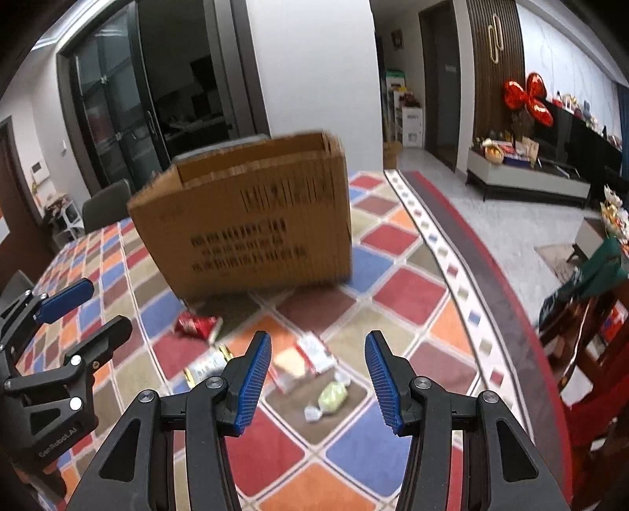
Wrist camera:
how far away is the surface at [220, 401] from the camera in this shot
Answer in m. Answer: 0.070 m.
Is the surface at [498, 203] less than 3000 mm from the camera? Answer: Yes.
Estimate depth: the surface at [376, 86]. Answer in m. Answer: Looks like 0.936 m.
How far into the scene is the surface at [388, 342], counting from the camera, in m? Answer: The camera is 0.222 m from the surface at [388, 342].
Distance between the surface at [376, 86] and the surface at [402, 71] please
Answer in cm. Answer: Somewhere around 292.4 cm.
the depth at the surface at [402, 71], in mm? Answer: Somewhere near 2634 mm.
